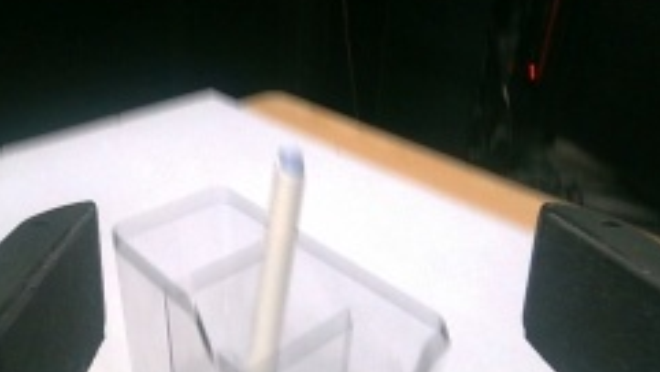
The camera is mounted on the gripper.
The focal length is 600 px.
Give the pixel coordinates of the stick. 275,269
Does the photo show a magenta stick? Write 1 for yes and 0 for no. 0
